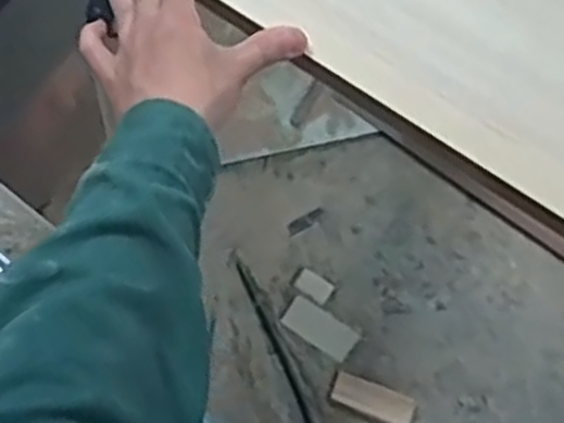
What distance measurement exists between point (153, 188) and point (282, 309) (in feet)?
3.15

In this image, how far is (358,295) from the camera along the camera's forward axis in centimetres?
138.3

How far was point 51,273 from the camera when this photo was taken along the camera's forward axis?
40.1cm

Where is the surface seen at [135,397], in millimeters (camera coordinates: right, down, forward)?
(-65, 82, 371)

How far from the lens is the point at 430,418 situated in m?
1.34

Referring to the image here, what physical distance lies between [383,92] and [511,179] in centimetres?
9.6

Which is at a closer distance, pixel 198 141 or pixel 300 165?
pixel 198 141

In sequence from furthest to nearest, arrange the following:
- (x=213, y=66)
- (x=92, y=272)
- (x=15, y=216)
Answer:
(x=15, y=216), (x=213, y=66), (x=92, y=272)

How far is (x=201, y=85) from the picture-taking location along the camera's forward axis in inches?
20.21

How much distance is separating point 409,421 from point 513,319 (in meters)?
0.23

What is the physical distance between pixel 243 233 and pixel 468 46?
0.84 metres

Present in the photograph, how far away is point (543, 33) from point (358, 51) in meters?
0.12

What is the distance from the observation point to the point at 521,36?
586 millimetres

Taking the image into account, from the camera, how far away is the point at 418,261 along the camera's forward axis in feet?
4.65

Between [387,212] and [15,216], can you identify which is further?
[387,212]

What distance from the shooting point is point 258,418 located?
4.377 feet

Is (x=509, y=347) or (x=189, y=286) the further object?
(x=509, y=347)

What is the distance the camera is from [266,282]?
138.5cm

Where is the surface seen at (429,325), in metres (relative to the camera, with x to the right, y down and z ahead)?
(0.226, 0.177, 1.368)

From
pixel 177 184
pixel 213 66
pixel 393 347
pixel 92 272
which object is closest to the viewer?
pixel 92 272

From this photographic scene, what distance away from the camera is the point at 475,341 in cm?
136.6

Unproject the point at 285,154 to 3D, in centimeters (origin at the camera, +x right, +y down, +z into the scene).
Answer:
(0.4, -9.5, 143.0)

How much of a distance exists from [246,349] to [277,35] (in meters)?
0.87
